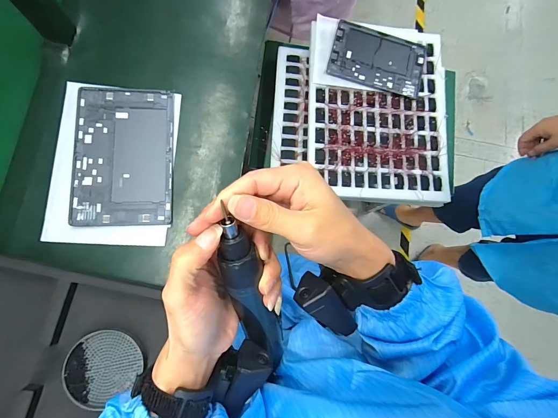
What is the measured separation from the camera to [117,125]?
0.555m

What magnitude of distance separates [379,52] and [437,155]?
32.6 centimetres

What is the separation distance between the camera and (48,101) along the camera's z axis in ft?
1.774

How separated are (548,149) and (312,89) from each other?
55.2 centimetres

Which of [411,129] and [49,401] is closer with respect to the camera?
[49,401]

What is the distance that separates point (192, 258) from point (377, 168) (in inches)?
26.70

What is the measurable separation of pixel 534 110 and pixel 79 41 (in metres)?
1.990

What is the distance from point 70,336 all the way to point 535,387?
0.605 metres

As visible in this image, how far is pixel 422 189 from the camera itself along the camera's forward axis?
78.3 cm

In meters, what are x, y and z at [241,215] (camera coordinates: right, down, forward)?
(-0.026, 0.004, 0.203)

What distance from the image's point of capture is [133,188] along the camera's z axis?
0.538m

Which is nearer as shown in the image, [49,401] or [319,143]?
[49,401]

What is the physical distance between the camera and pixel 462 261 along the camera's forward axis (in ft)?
3.291

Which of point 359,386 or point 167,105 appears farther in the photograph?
point 167,105

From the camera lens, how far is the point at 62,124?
0.538 m

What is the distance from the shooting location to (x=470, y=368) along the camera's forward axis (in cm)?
24.3

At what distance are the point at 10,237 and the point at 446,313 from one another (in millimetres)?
653

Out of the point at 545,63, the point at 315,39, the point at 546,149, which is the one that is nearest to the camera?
the point at 546,149

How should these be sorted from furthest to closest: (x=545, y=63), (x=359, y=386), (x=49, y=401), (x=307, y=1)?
(x=545, y=63) → (x=307, y=1) → (x=49, y=401) → (x=359, y=386)

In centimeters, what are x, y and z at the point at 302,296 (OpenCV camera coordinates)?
(2.0, 7.5, 25.7)

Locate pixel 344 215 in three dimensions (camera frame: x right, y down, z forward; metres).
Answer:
(0.048, 0.005, 0.223)

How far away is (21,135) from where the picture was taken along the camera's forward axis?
0.528 m

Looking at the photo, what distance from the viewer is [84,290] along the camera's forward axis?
1.648 ft
